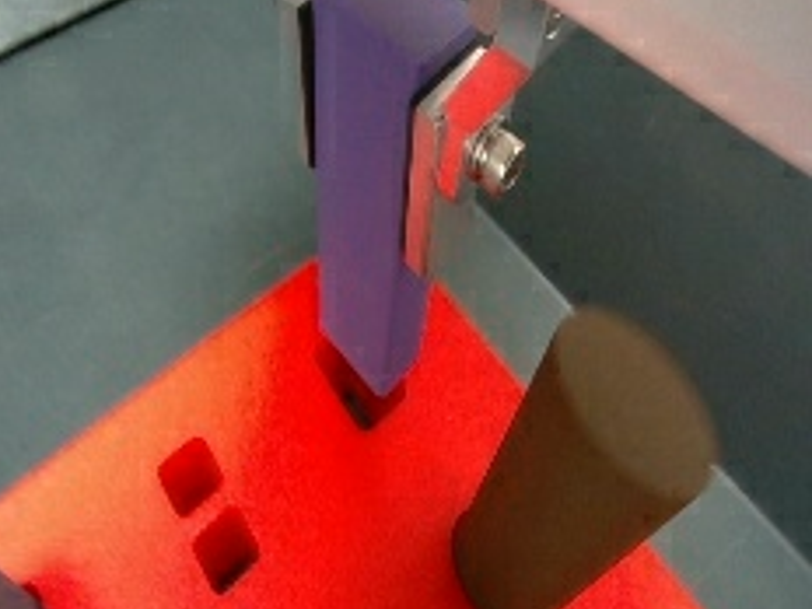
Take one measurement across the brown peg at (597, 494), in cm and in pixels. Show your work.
Physical size ≈ 3.8 cm
Edges: (502, 445), (661, 527)
Apparent size = sqrt((661 - 502)^2 + (527 - 445)^2) = 179 px
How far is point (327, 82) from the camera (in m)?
0.146
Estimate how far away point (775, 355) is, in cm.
23.4
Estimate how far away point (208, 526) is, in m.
0.193
